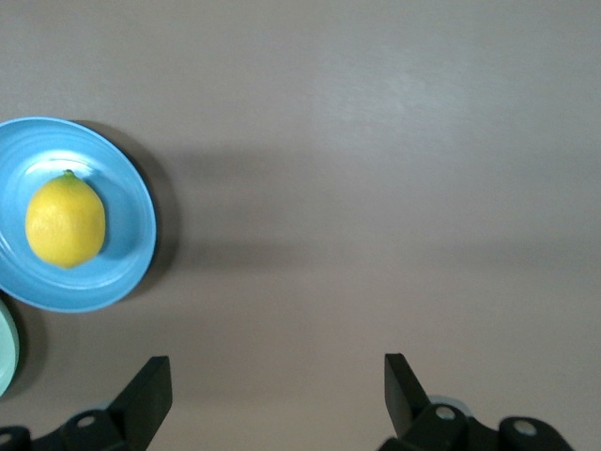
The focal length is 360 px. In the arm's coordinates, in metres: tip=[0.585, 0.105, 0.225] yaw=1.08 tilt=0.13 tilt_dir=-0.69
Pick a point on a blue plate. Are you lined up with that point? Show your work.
Blue plate: at (40, 147)
Where the gripper would land: (295, 231)
Gap right in the image ≈ -0.249 m
Gap up in the image ≈ 0.092 m
Image right, in the arm's axes = (cos(yaw), sin(yaw)) = (cos(1.08), sin(1.08)) = (0.471, 0.882)
Image up, in the arm's axes = (-sin(yaw), cos(yaw)) = (-0.882, 0.471)
Move = gap right × image right + gap up × image up = -0.249 × (0.471, 0.882) + 0.092 × (-0.882, 0.471) = (-0.198, -0.176) m
Target = tip + move = (0.585, 0.105) + (-0.198, -0.176) = (0.387, -0.071) m
Length of the move = √((-0.198)² + (-0.176)²) = 0.265 m
Lined up (within 0.02 m)? 0.265 ≥ 0.02, so no
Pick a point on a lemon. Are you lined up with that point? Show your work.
Lemon: at (66, 223)
Where the gripper would land: (295, 231)
Gap right in the image ≈ -0.202 m
Gap up in the image ≈ 0.026 m
Image right, in the arm's axes = (cos(yaw), sin(yaw)) = (cos(1.08), sin(1.08)) = (0.471, 0.882)
Image up, in the arm's axes = (-sin(yaw), cos(yaw)) = (-0.882, 0.471)
Move = gap right × image right + gap up × image up = -0.202 × (0.471, 0.882) + 0.026 × (-0.882, 0.471) = (-0.118, -0.166) m
Target = tip + move = (0.585, 0.105) + (-0.118, -0.166) = (0.467, -0.061) m
Length of the move = √((-0.118)² + (-0.166)²) = 0.204 m
Lined up (within 0.02 m)? 0.204 ≥ 0.02, so no
